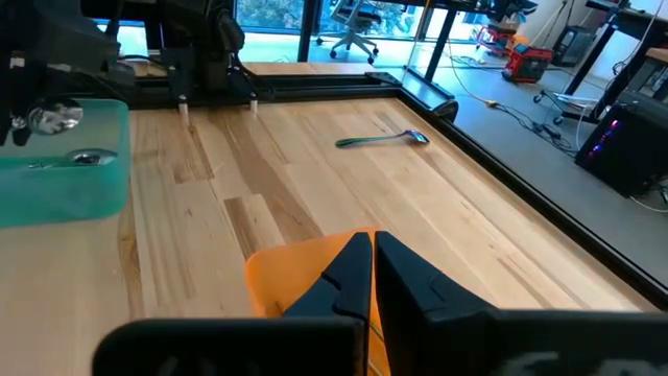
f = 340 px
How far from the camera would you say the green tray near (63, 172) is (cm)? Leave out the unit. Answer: 28.7
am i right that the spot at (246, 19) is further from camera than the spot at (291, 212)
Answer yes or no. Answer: yes
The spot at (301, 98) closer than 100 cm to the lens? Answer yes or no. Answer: yes
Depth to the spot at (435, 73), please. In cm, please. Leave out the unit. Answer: 359.5
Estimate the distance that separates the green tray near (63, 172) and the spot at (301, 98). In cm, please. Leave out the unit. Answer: 39.2
